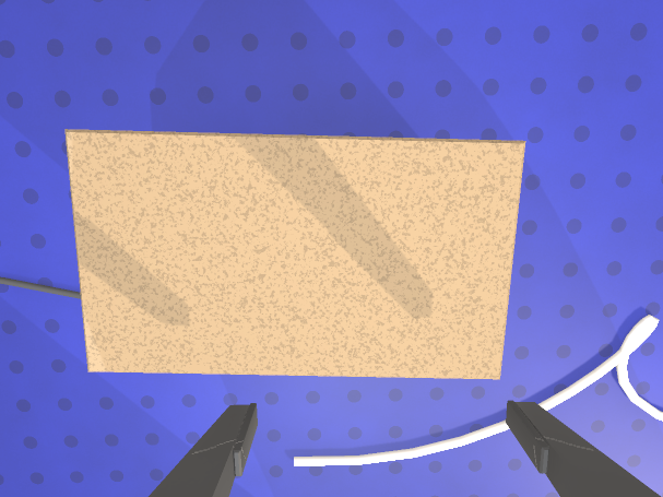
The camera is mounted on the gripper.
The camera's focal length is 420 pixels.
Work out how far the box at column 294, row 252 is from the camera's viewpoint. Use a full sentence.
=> Along the camera's viewing axis, the box at column 294, row 252 is 111 millimetres out.
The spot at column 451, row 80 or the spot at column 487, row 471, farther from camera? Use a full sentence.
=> Of the spot at column 451, row 80 and the spot at column 487, row 471, the one with the larger depth is the spot at column 487, row 471.
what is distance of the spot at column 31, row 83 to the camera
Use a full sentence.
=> Along the camera's viewing axis, the spot at column 31, row 83 is 196 millimetres out.
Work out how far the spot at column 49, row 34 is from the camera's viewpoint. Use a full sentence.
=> By my estimate, the spot at column 49, row 34 is 192 millimetres from the camera.
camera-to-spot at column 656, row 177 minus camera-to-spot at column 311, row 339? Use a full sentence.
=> The spot at column 656, row 177 is farther from the camera than the spot at column 311, row 339 by 89 millimetres.
